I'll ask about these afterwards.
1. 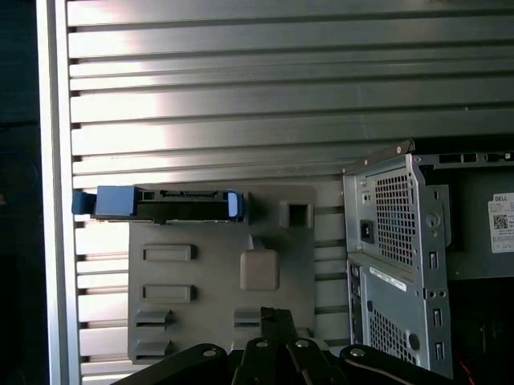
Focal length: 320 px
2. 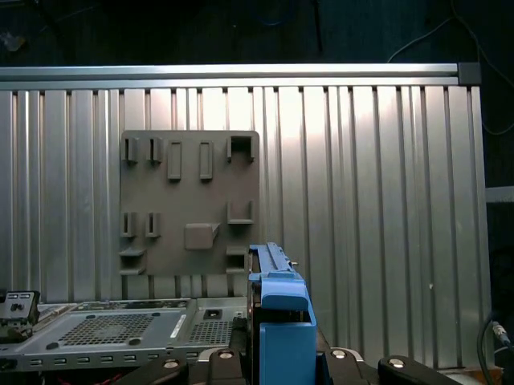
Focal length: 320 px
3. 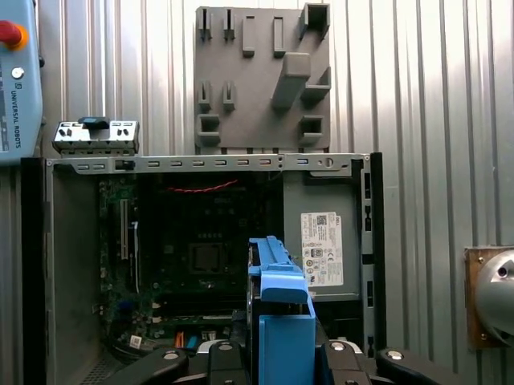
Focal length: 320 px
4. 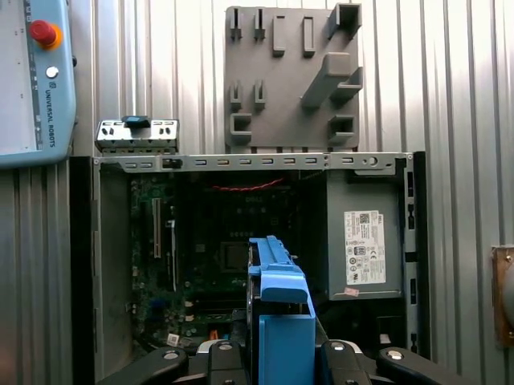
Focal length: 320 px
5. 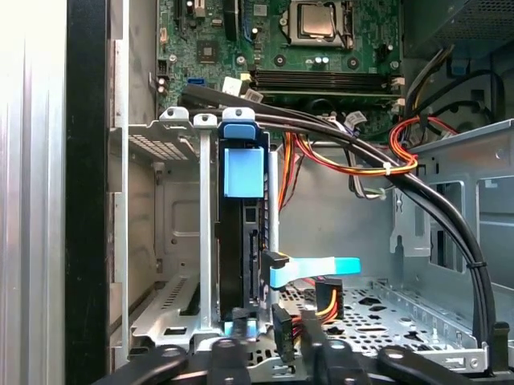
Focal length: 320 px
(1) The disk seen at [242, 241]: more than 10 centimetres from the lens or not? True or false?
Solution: true
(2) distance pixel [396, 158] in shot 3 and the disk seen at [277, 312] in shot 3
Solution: 45.7 centimetres
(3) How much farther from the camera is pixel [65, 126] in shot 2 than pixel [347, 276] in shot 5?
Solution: 14.7 centimetres
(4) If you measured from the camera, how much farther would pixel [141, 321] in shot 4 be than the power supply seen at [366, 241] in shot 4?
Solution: 12.1 centimetres
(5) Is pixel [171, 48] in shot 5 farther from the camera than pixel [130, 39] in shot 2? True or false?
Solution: false
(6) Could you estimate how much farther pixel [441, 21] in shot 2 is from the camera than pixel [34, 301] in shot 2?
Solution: 102.0 centimetres
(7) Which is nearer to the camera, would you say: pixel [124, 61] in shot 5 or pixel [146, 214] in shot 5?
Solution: pixel [124, 61] in shot 5
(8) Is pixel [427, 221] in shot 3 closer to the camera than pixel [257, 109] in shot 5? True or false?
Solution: false
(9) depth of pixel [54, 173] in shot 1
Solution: 37.6 centimetres
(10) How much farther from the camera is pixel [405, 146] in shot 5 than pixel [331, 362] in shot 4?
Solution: 21.0 centimetres
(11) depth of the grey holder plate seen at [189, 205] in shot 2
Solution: 47.4 centimetres
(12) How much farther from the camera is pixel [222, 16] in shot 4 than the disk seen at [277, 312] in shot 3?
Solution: 37.9 centimetres
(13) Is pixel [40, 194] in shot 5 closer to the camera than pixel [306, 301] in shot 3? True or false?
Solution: false
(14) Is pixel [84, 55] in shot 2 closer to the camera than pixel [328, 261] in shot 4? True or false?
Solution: false
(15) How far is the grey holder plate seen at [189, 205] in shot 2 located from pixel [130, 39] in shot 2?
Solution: 113.3 centimetres
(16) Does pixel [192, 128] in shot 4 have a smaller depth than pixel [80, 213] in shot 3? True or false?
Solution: false
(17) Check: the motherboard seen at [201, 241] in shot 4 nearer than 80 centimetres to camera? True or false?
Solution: true
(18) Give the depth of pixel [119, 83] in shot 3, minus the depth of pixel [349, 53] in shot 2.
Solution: -85.8 centimetres
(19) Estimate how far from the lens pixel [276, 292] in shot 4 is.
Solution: 10.7 centimetres
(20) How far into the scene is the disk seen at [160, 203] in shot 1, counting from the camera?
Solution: 22.5 centimetres
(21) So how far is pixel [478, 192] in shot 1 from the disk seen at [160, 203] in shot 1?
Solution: 22.8 centimetres
